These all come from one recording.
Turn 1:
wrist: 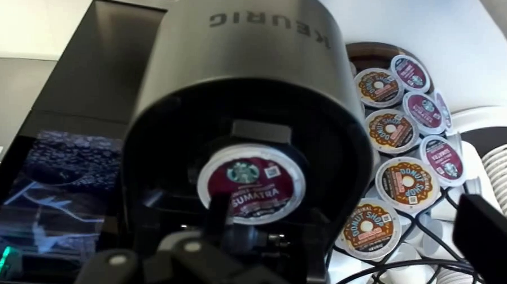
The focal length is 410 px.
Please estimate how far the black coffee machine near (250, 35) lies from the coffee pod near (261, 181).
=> Approximately 6.4 centimetres
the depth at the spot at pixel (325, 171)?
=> Approximately 20.6 centimetres
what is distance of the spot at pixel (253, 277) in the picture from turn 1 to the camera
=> Approximately 9.2 centimetres
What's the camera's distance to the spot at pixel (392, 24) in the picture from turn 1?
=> Approximately 46.4 centimetres
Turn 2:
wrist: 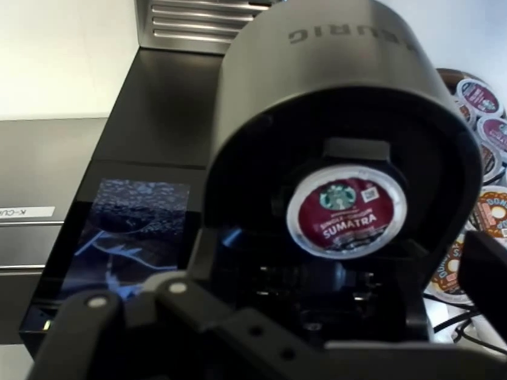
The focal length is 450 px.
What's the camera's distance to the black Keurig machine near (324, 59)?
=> Approximately 17.1 centimetres
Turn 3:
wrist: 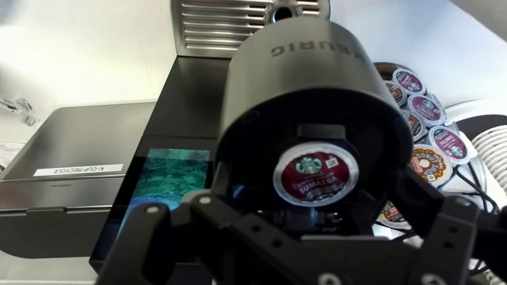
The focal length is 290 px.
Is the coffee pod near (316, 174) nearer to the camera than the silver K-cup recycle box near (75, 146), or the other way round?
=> The coffee pod
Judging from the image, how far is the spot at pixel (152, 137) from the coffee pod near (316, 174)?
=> Approximately 17.6 centimetres
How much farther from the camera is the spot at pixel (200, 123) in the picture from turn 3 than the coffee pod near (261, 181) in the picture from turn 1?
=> 10.8 centimetres
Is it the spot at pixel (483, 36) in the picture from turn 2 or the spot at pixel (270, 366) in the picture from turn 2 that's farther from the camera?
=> The spot at pixel (483, 36) in the picture from turn 2
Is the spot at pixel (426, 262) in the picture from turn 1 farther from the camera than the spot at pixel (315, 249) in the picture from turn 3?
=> Yes
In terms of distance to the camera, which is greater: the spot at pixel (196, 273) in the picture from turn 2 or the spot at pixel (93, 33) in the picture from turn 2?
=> The spot at pixel (93, 33) in the picture from turn 2
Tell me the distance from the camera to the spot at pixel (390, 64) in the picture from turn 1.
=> Approximately 44.8 centimetres
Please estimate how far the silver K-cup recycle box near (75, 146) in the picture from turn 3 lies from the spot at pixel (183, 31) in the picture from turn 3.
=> Approximately 23.2 centimetres
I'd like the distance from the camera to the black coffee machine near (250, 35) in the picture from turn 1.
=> Approximately 18.0 centimetres
